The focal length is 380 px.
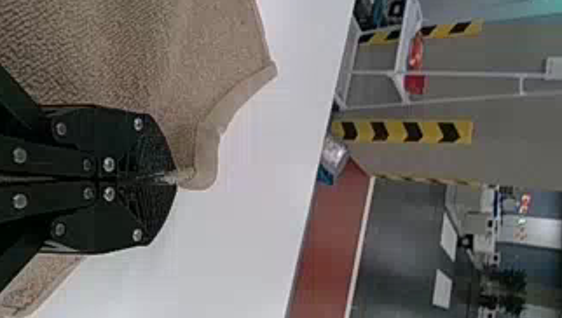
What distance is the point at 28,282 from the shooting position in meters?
0.206

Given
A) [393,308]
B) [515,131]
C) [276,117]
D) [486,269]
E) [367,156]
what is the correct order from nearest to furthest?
[276,117], [515,131], [367,156], [393,308], [486,269]

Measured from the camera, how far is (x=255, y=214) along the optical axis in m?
0.375

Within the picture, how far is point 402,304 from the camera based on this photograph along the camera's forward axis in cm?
414.5

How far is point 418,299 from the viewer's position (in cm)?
482.1

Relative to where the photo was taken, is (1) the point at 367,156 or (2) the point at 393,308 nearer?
(1) the point at 367,156

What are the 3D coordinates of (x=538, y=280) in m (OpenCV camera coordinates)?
(8.563, 4.031, 11.870)

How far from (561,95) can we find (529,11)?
0.541 m

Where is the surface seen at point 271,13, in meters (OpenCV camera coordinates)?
(-0.009, -0.146, 0.388)

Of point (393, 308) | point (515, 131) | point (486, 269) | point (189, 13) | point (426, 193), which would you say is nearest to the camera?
point (189, 13)

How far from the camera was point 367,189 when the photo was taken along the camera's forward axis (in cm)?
301.8

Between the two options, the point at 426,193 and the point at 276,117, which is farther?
the point at 426,193

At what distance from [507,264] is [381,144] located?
1302.6 cm

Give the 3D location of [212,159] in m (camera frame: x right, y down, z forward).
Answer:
(-0.053, 0.001, 0.301)

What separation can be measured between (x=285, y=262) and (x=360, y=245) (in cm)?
268.1

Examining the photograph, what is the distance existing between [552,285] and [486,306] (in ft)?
7.146

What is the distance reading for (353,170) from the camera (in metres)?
2.728

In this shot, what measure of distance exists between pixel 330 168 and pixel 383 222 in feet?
5.095

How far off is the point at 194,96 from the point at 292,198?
0.173 meters

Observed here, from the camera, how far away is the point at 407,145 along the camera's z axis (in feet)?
7.186

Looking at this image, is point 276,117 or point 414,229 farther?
point 414,229

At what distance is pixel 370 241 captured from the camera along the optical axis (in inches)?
123.70

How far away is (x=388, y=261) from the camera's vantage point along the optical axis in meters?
3.586
